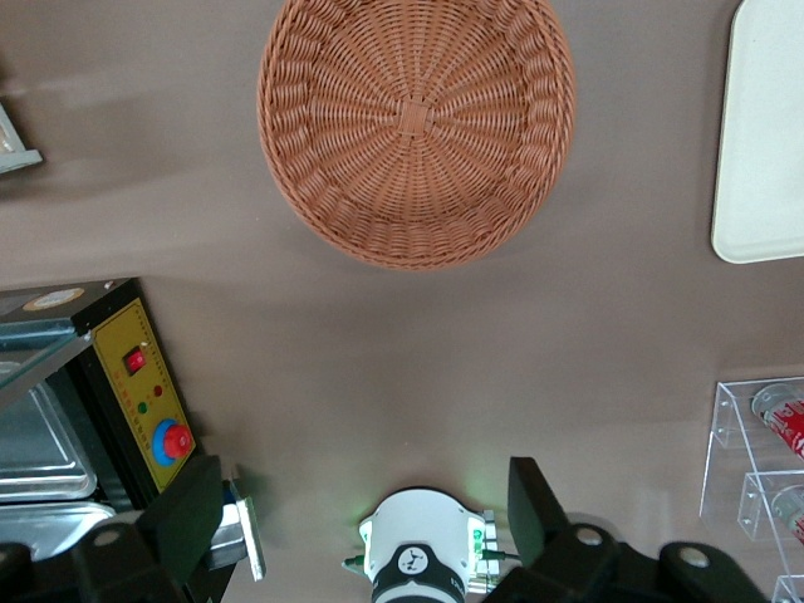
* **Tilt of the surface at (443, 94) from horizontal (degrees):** 2
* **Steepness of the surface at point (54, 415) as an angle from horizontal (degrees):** 3
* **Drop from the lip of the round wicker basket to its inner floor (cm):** 4.5
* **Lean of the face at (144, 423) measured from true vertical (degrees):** 5
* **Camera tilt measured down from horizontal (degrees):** 65
